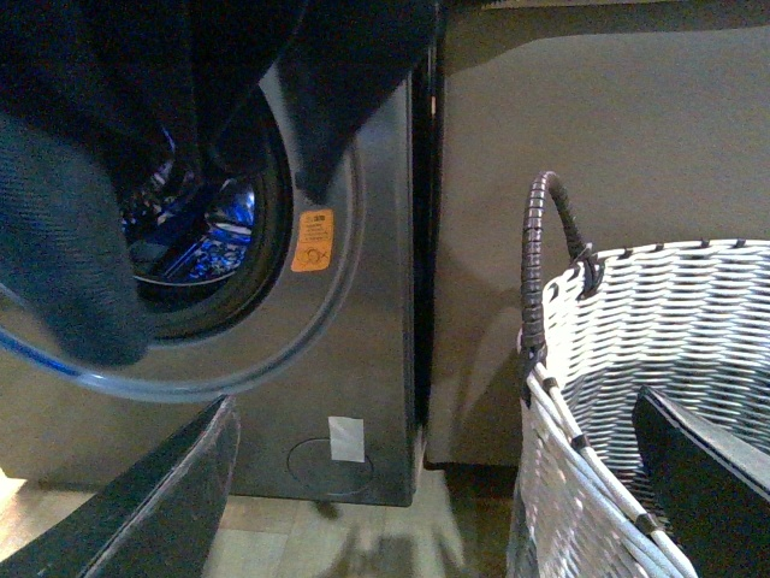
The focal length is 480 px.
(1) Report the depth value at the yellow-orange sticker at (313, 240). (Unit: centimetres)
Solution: 45.6 cm, roughly.
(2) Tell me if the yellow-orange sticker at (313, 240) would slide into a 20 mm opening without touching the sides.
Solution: no
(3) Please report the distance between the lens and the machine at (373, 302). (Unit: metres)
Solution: Roughly 0.480 m.
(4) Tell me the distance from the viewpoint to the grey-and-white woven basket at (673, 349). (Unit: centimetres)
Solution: The camera is 45.6 cm from the grey-and-white woven basket at (673, 349).
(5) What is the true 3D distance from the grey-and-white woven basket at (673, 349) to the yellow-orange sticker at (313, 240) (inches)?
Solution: 14.2 in or so.
